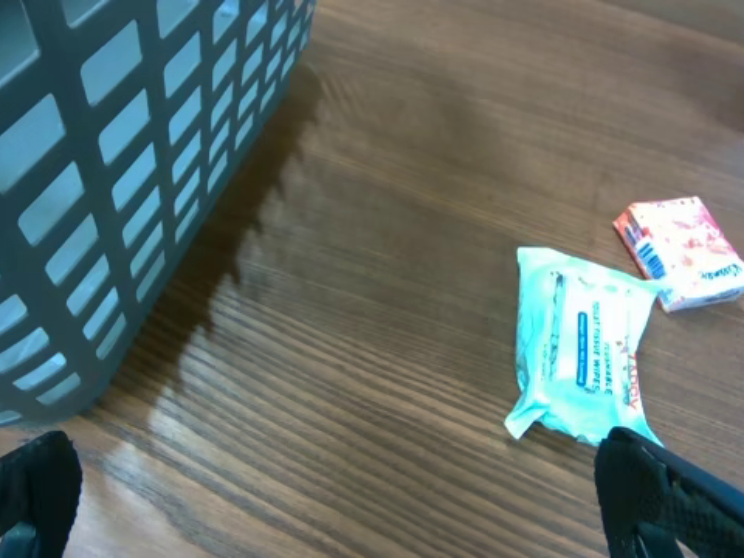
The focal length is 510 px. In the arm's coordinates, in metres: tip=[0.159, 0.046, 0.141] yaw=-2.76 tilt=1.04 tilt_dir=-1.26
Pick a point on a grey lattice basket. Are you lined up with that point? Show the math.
Grey lattice basket: at (55, 118)
Spot straight below the gripper: (294, 544)
Gap right in the image ≈ -0.073 m
Gap up in the image ≈ 0.078 m
Image right, in the arm's axes = (cos(yaw), sin(yaw)) = (cos(-2.76), sin(-2.76)) = (-0.928, -0.372)
Image up, in the arm's axes = (-sin(yaw), cos(yaw)) = (0.372, -0.928)
Move = gap right × image right + gap up × image up = -0.073 × (-0.928, -0.372) + 0.078 × (0.372, -0.928) = (0.097, -0.045) m
Target = tip + move = (0.159, 0.046) + (0.097, -0.045) = (0.256, 0.001) m
Length of the move = √(0.097² + (-0.045)²) = 0.107 m
Lined up (within 0.02 m)? 0.107 ≥ 0.02, so no
